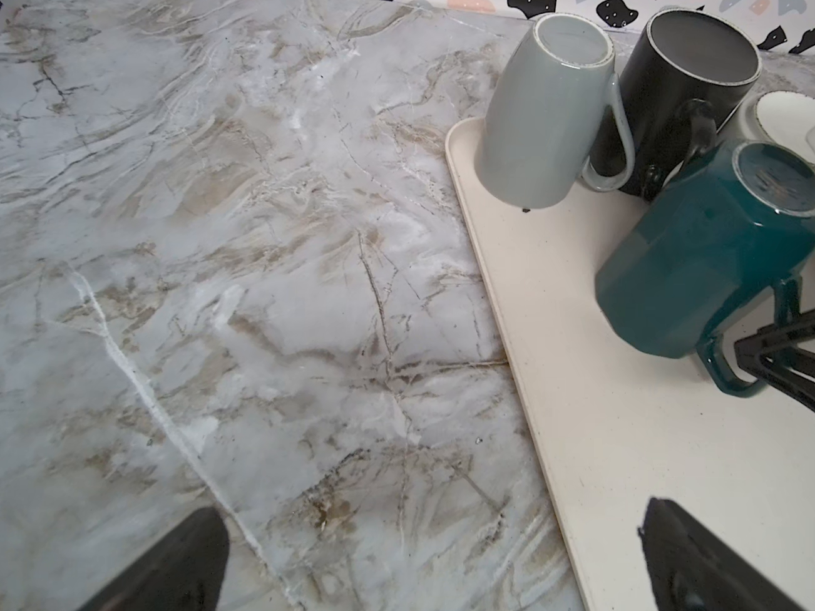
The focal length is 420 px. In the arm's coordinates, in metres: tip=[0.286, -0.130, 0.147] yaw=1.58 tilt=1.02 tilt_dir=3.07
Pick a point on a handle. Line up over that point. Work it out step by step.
Handle: at (781, 298)
Where the gripper would land: (404, 545)
Gap right in the picture ≈ 0.172 m
Gap up in the picture ≈ 0.094 m
Picture right, in the arm's axes = (cos(yaw), sin(yaw)) = (cos(1.58), sin(1.58)) = (-0.009, 1.000)
Picture up, in the arm's axes = (-sin(yaw), cos(yaw)) = (-1.000, -0.009)
Move = gap right × picture right + gap up × picture up = 0.172 × (-0.009, 1.000) + 0.094 × (-1.000, -0.009) = (-0.096, 0.171) m
New position = tip + move = (0.286, -0.130) + (-0.096, 0.171) = (0.190, 0.041) m
Length of the move = √((-0.096)² + 0.171²) = 0.196 m
Lined up already (within 0.02 m)? 0.196 ≥ 0.02, so no
